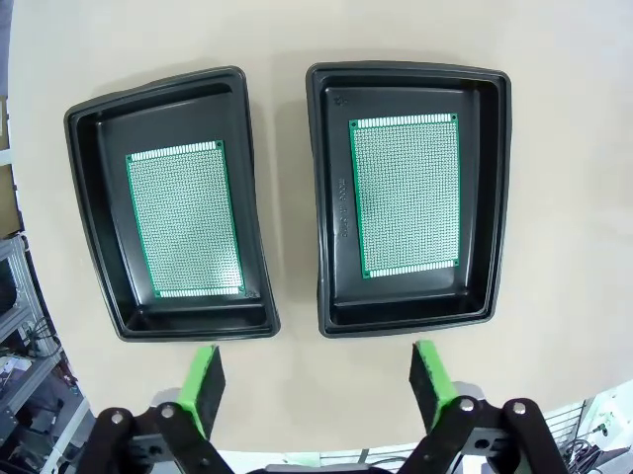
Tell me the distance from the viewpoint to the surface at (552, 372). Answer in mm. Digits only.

324

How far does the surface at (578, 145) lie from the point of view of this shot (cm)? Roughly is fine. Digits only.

24

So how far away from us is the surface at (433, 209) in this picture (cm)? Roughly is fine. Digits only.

26

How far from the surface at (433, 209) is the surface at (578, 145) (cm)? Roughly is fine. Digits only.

15

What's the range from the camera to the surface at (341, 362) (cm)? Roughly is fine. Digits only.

31

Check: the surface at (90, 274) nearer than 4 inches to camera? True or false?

false

